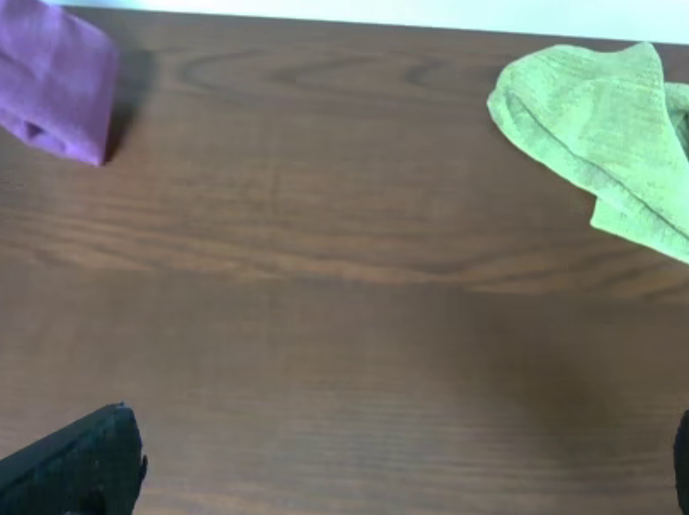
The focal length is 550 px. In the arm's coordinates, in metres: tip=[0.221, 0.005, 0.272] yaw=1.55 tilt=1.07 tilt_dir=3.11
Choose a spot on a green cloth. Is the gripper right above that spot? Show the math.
Green cloth: at (649, 140)
Going straight down, the gripper lands: below the picture
Gap right in the picture: about 0.213 m
Gap up in the picture: about 0.327 m
Picture right, in the arm's axes = (cos(yaw), sin(yaw)) = (cos(1.55), sin(1.55)) = (0.021, 1.000)
Picture up, in the arm's axes = (-sin(yaw), cos(yaw)) = (-1.000, 0.021)
Move = gap right * picture right + gap up * picture up = 0.213 * (0.021, 1.000) + 0.327 * (-1.000, 0.021) = (-0.323, 0.220) m
Target = tip + move = (0.221, 0.005) + (-0.323, 0.220) = (-0.102, 0.225) m
Distance to move = sqrt((-0.323)^2 + 0.220^2) = 0.391 m
Lined up (within 0.02 m)? 0.391 >= 0.02, so no
